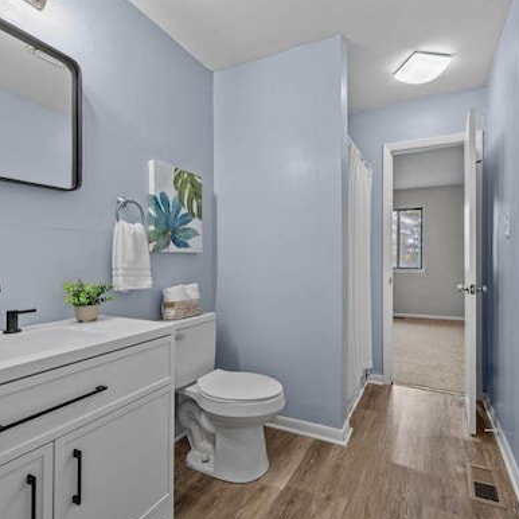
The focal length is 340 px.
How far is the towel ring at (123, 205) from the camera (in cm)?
174.8
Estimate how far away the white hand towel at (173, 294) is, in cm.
196.6
